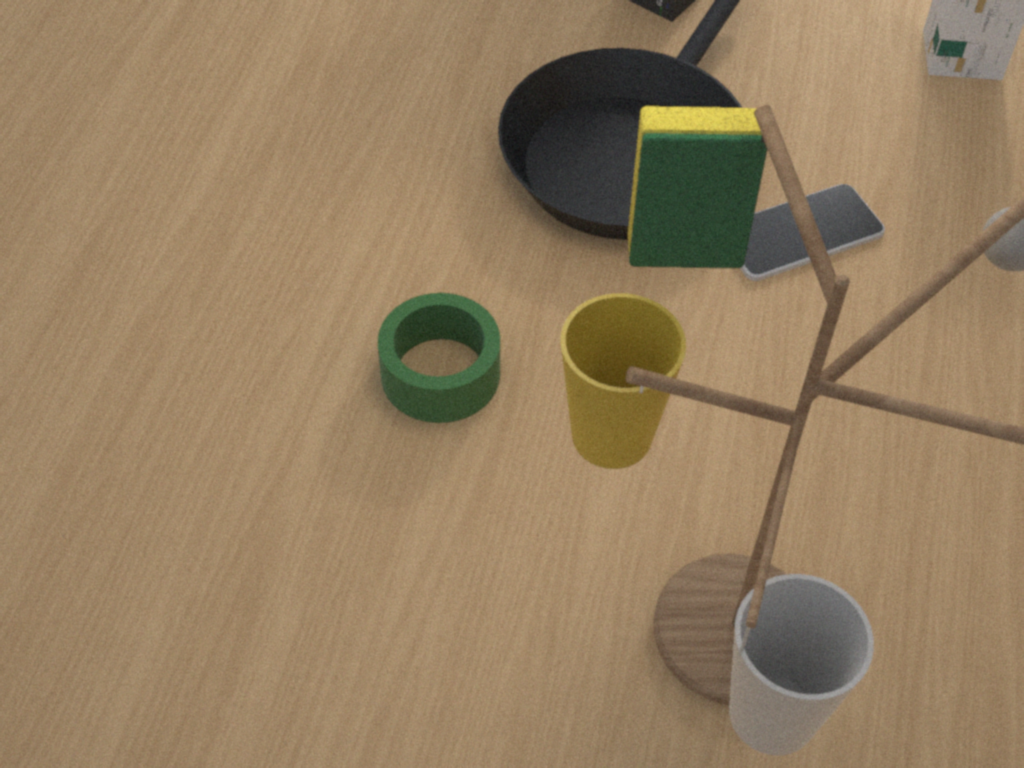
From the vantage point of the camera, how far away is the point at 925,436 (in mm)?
1183

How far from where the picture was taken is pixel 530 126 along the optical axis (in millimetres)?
1382

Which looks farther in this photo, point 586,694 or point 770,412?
point 586,694

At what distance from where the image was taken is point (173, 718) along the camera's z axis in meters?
1.03

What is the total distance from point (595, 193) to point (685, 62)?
0.17 m

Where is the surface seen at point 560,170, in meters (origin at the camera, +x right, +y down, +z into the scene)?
(0.047, -0.205, 1.357)

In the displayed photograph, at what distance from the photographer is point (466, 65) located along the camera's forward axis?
1.45 m

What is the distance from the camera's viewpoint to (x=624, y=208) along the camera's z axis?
132.9 cm

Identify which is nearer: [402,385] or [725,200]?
[725,200]

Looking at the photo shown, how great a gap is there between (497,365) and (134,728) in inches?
15.91

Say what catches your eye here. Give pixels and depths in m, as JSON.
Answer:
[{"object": "phone", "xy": [784, 240], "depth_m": 1.302}, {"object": "pan", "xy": [596, 123], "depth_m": 1.397}]

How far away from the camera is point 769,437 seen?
46.49 inches

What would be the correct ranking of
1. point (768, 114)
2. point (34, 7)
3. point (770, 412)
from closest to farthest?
point (768, 114) < point (770, 412) < point (34, 7)

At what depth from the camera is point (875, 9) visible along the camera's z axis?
1.51 m

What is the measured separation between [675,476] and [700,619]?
0.14 meters

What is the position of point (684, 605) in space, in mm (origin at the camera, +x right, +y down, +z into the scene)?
(131, 168, 1071)

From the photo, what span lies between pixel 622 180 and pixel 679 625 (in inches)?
18.70

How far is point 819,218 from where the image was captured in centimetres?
131.8
